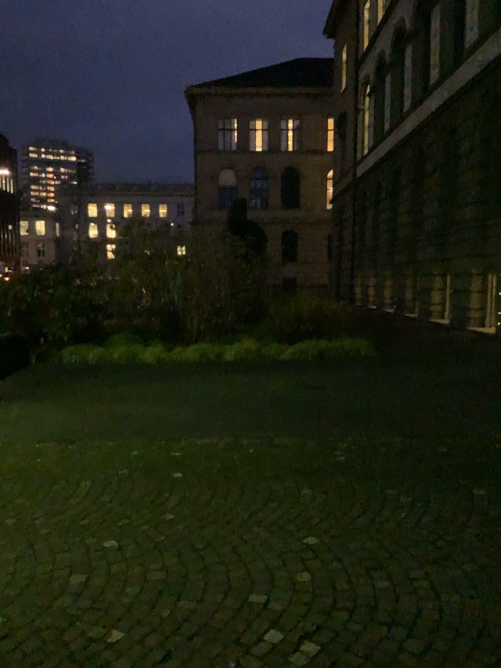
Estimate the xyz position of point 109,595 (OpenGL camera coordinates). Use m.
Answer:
(-0.72, -1.38, -2.86)

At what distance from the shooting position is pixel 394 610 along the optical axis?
8.84 ft

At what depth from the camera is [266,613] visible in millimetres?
2678

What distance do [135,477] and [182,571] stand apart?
1536 millimetres

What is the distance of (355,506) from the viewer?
12.8 ft

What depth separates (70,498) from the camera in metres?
4.11

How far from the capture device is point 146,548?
3.35 m

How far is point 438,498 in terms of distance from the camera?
401 cm

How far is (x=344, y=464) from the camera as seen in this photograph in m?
4.68

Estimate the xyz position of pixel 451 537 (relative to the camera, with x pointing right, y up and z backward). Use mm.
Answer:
(1247, -1302, -3438)

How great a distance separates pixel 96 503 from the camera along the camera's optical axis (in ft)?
13.2

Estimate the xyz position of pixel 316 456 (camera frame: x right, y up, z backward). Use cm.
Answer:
(58, -114, -487)

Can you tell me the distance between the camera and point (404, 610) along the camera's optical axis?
2691 mm

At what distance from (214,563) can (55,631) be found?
91 centimetres
